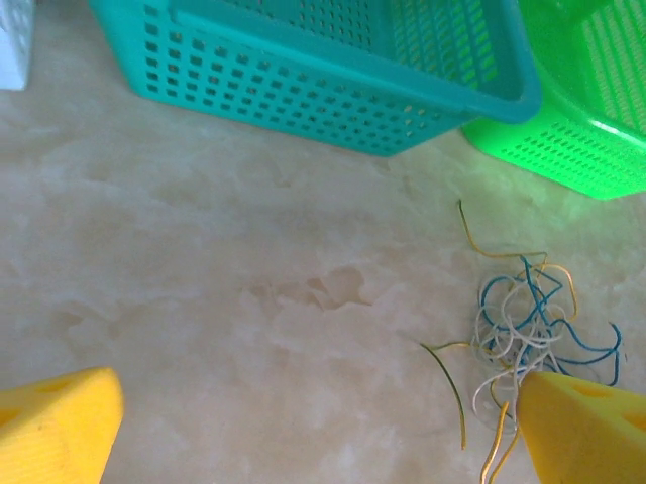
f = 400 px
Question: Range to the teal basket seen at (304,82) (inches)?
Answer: Around 8.1 in

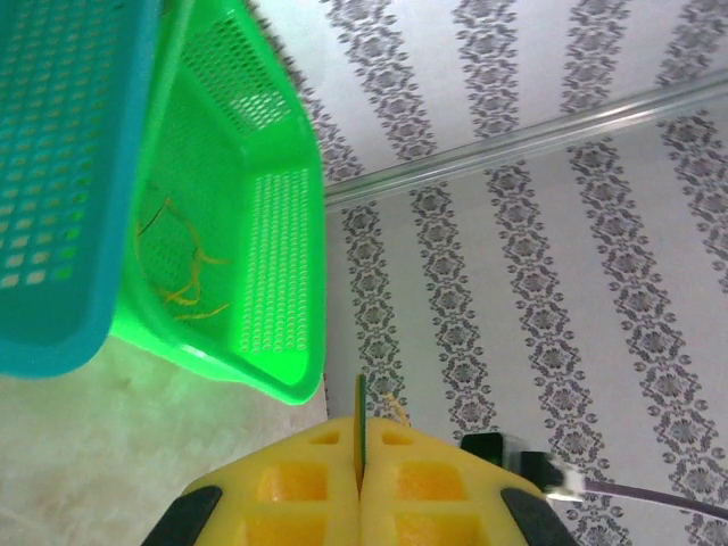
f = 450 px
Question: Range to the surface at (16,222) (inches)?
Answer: Around 8.8 in

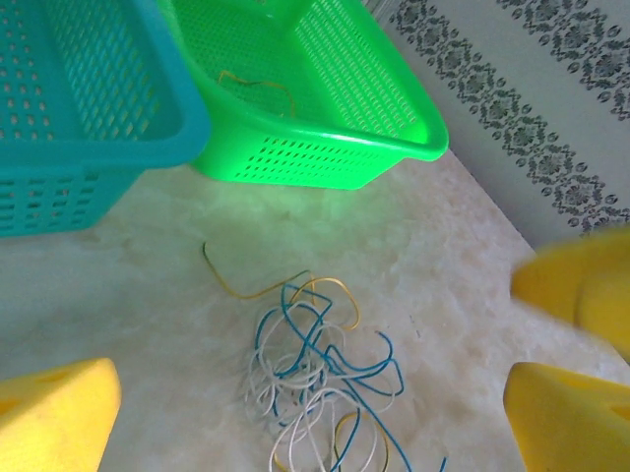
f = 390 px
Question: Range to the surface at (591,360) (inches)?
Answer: Around 18.1 in

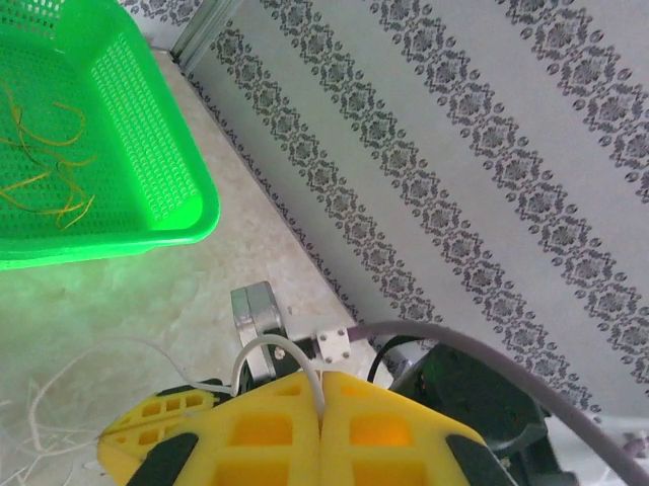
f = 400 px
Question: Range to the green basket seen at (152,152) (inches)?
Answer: Around 18.8 in

